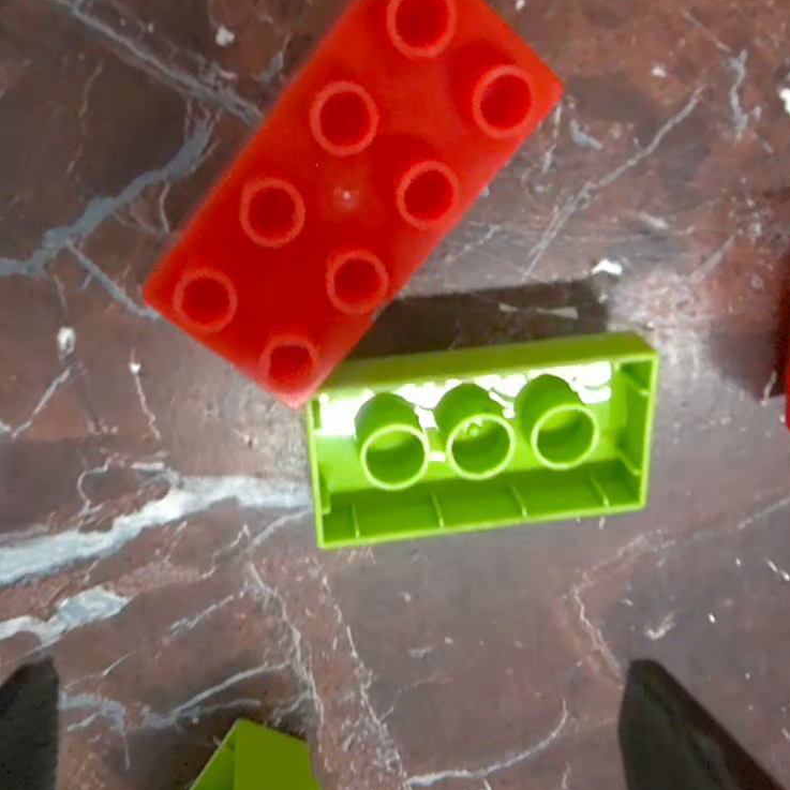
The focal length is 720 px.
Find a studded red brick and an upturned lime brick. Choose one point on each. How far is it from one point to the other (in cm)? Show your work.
Studded red brick: at (354, 167), depth ≈ 10.7 cm
Upturned lime brick: at (482, 441), depth ≈ 13.9 cm
Offset in the image plane ≈ 5.1 cm
Depth offset = 13.9 - 10.7 = 3.2 cm
Straight-line distance = sqrt(offset in the image plane^2 + depth offset^2) = sqrt(5.1^2 + 3.2^2) = 6.0 cm
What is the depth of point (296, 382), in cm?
11.4
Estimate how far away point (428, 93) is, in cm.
10.5
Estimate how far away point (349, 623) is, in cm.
16.1
